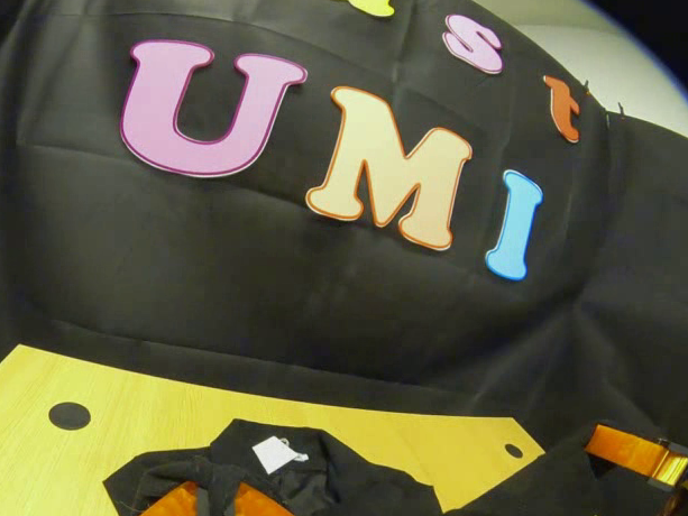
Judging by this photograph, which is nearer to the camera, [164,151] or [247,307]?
[164,151]

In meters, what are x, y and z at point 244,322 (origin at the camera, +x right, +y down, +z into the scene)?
(-0.183, 0.135, 0.627)

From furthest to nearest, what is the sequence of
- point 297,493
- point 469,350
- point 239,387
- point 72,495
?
1. point 469,350
2. point 239,387
3. point 297,493
4. point 72,495

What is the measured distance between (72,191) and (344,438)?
651mm

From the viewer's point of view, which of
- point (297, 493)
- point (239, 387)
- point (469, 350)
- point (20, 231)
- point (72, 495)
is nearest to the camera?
point (72, 495)

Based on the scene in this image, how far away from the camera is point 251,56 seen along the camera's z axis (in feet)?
1.757

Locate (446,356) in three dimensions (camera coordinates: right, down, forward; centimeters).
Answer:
(26.5, 25.4, 82.7)

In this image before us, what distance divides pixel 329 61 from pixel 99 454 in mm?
781

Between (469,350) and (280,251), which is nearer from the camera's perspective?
(280,251)

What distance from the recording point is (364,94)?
618 millimetres

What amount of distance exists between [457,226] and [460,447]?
0.486 meters

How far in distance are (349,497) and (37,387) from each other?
422mm

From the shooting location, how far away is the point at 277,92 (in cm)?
56.4

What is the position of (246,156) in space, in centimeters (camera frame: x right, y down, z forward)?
(-15.2, -20.0, 57.1)

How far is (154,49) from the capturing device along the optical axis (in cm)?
47.9

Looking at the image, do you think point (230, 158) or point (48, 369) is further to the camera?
point (230, 158)

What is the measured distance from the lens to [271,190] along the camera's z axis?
0.595m

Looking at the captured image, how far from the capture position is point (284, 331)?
2.163 feet

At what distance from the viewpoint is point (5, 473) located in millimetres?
147

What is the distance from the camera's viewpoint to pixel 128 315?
54.5 cm

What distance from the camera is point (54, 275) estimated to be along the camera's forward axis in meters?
0.485

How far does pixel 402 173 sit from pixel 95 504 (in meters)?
0.728

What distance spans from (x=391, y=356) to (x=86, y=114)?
823mm
